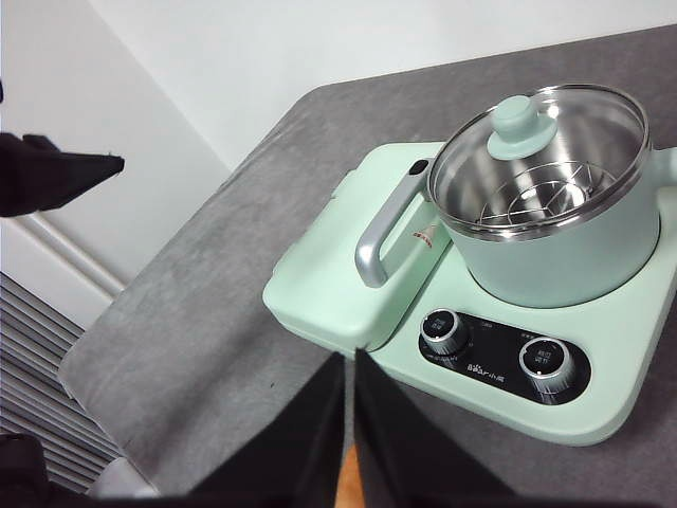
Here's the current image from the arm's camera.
Depth-wise, along the approach, the steamer located at column 561, row 266 lies in front of the fingers by 20 cm.
To line the gripper up with the steamer located at column 561, row 266, it needs to move 15 cm to the right.
